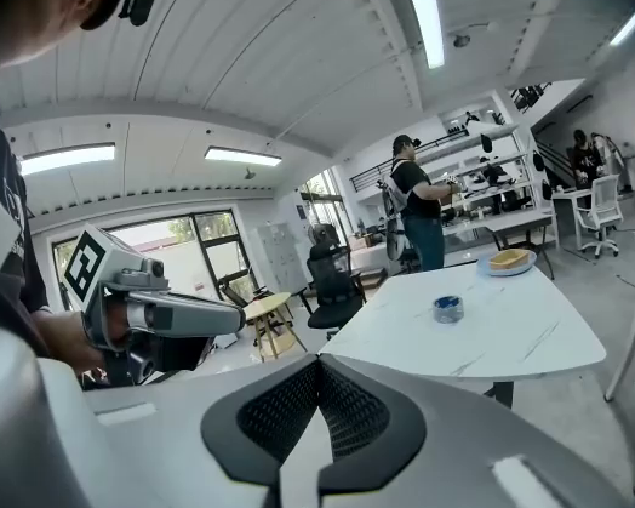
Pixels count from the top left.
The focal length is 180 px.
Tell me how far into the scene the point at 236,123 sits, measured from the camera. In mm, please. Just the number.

1868

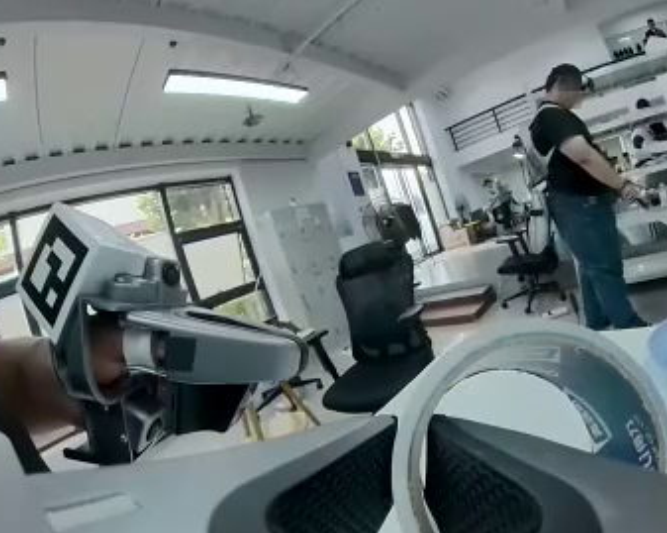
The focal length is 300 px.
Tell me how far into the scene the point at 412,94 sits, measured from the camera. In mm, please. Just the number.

3260

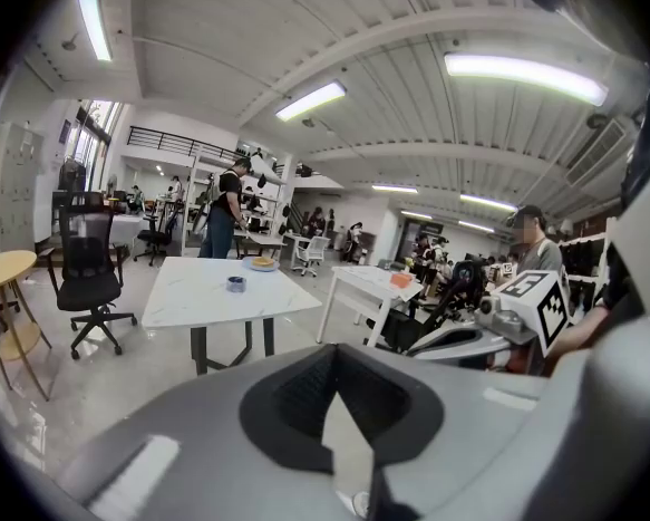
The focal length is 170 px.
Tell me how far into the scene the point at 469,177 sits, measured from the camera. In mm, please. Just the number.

2579

